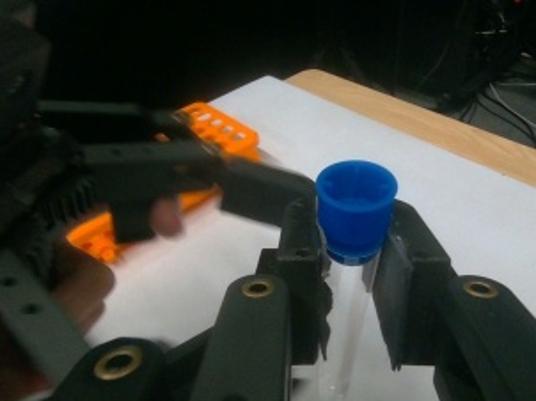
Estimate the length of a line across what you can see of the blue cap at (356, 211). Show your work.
Physical span ≈ 2.0 cm
Edge pixels: (356, 160), (356, 265)
Apparent span = 265 − 160 = 105 px
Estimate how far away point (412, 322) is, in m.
0.07
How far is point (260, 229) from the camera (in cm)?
37.7
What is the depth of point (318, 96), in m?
0.61
